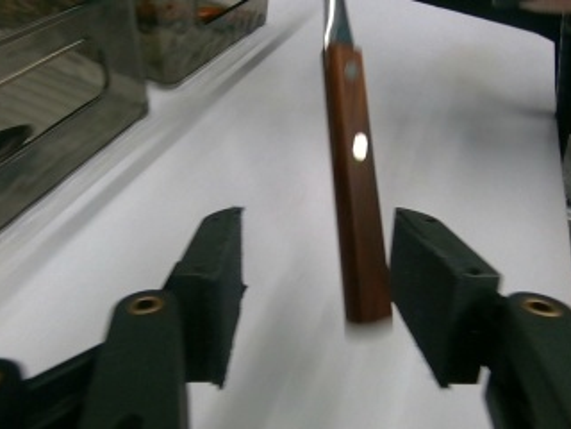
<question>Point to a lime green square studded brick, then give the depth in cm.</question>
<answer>This image doesn't seem to have a lime green square studded brick in it.</answer>
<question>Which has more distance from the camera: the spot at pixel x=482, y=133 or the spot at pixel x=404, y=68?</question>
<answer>The spot at pixel x=404, y=68.</answer>
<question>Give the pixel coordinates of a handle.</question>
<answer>x=355, y=179</answer>
